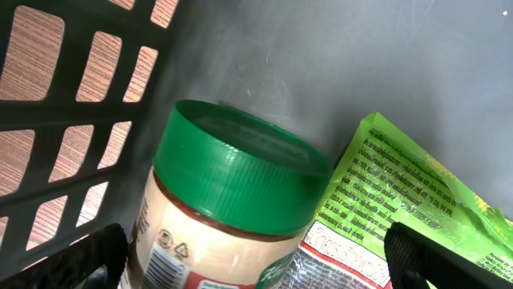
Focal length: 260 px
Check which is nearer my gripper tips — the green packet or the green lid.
the green lid
